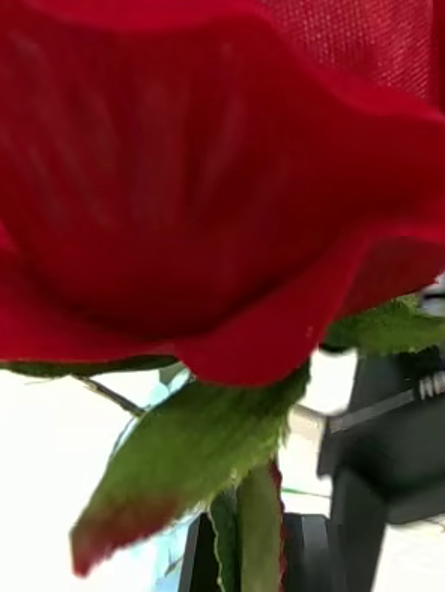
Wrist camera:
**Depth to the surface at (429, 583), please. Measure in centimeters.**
46.5

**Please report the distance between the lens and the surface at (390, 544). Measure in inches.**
19.4

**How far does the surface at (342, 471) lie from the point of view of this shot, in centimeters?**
28.1

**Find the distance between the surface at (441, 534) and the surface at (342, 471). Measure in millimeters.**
288

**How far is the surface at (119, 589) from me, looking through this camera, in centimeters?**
42.9

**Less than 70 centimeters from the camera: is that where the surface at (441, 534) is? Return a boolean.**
True

